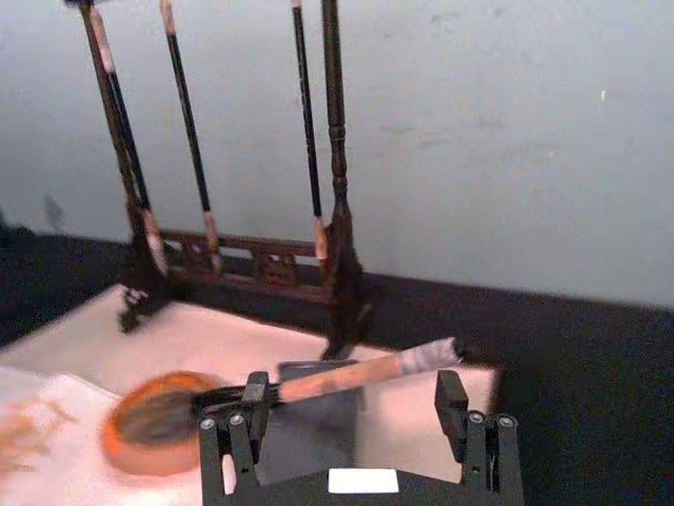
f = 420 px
For this photo, is the spot at pixel [127, 244] or the spot at pixel [655, 148] closer to the camera? Answer in JSON. -> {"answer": "spot at pixel [655, 148]"}
What's the distance to the spot at pixel [48, 393] from the camera position, in m? Answer in JSON. -> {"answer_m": 0.357}
The spot at pixel [555, 128]: more than 0.2 m from the lens or not? Answer in JSON. -> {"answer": true}
depth from camera for the spot at pixel [463, 113]
Answer in m. Answer in JSON. -> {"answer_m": 0.427}
the depth at the spot at pixel [139, 483], in m? Answer in JSON. -> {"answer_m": 0.285}
Say the depth of the spot at pixel [657, 449]. Answer in m. Answer in JSON. -> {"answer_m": 0.271}
